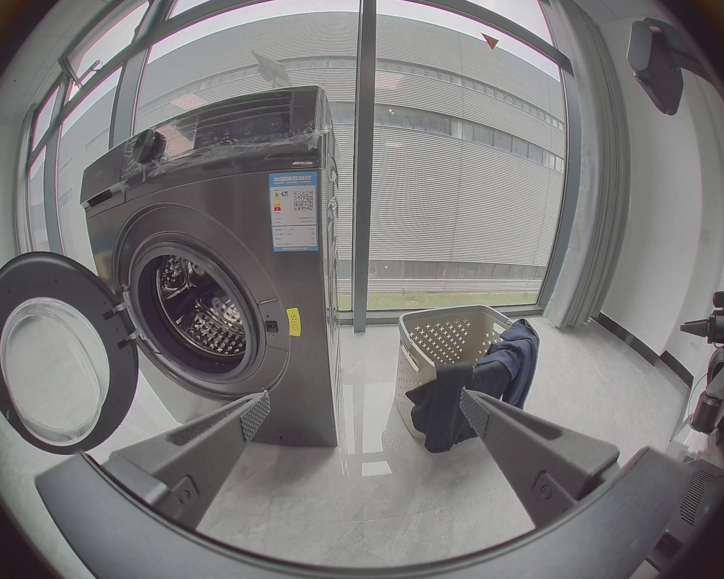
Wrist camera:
[request] Please identify which of the surface at <456, 460> and the surface at <472, 269> is nearest the camera. Tell me briefly.
[reply] That's the surface at <456, 460>.
[request] What distance is the surface at <316, 314> from the camera at? Tell me briefly.
[reply] Looks like 0.330 m.
[request] Can you tell how far the surface at <409, 280> is from the camera? Tell me briefly.
[reply] Approximately 1.203 m.
[request] Less than 0.24 m from the camera: is that where the surface at <469, 439> is? (Y/N)
[reply] N
[request] Depth of the surface at <336, 479> from the viewer? Tell me briefly.
[reply] It's roughly 0.442 m from the lens.
[request] Tell me the distance from the viewpoint to the surface at <488, 124>. Tell me briefly.
[reply] 0.851 m from the camera.
